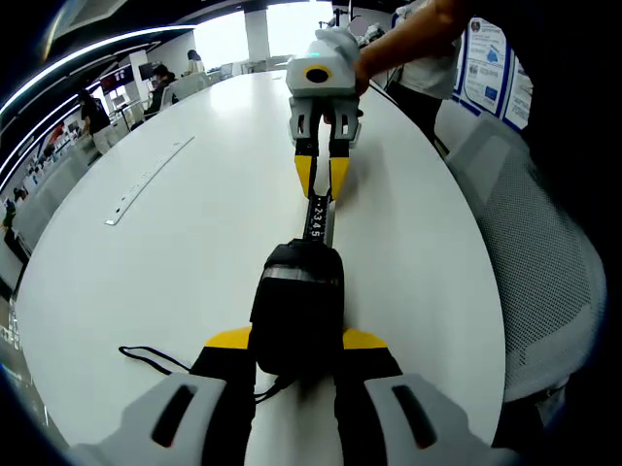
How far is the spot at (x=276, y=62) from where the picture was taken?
Approx. 3717 millimeters
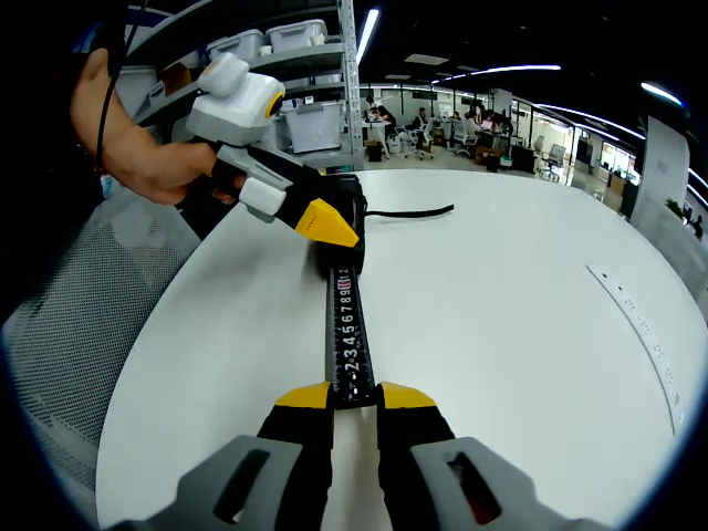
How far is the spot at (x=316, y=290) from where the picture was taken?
Approx. 217 millimeters
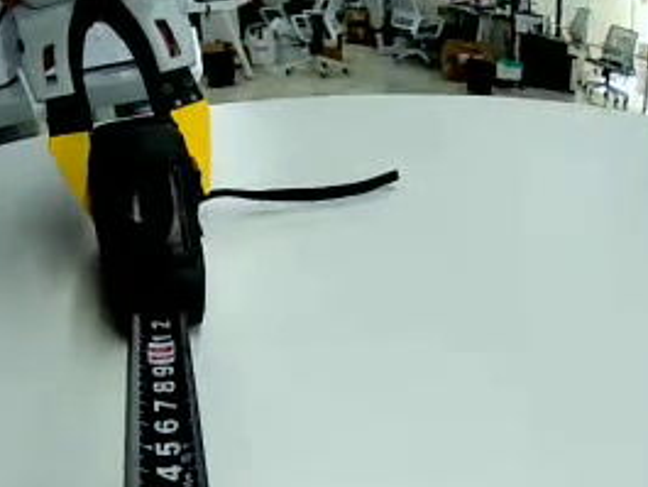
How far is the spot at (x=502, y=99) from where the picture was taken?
Approx. 691 millimeters
